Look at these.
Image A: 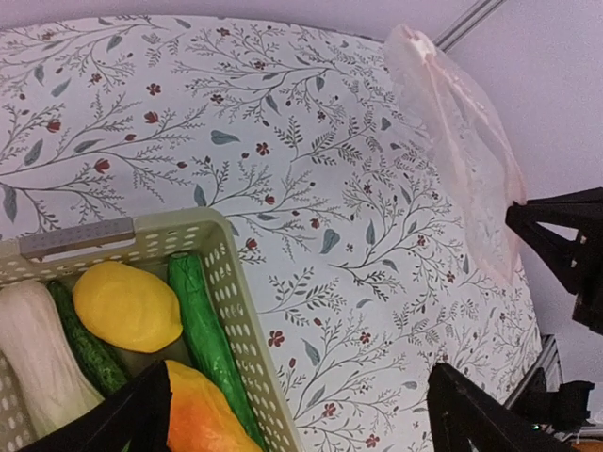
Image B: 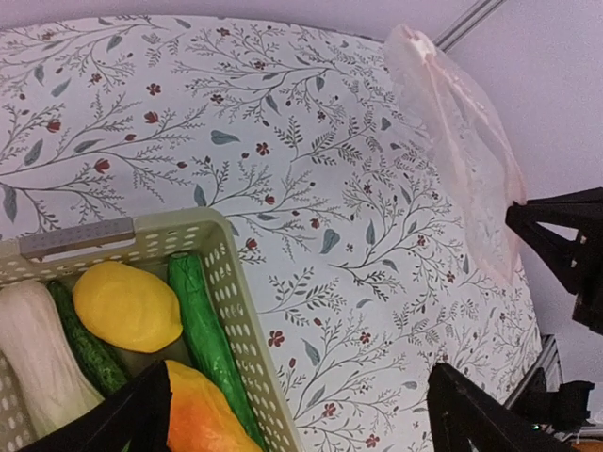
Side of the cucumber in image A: left.
